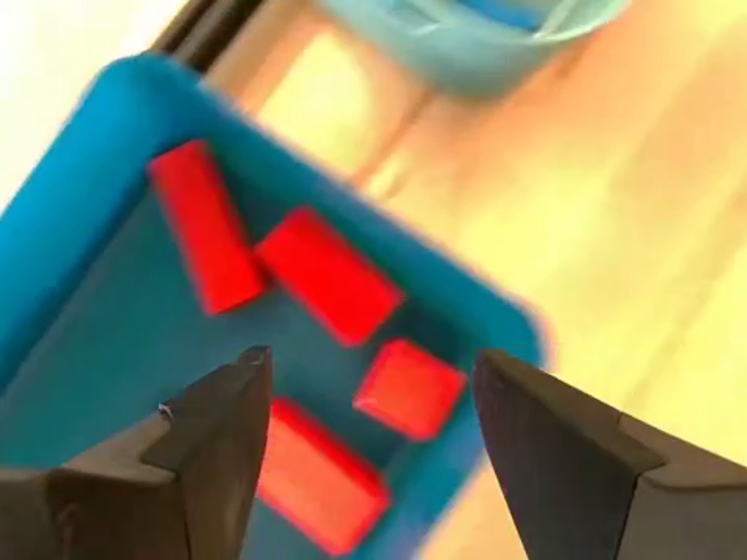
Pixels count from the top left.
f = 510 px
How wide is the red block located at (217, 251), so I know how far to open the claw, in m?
0.03 m

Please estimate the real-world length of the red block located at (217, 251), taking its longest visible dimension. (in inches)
3 in

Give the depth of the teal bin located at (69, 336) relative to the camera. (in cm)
24 cm

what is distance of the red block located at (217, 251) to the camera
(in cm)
22 cm

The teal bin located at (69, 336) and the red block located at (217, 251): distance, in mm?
86 mm

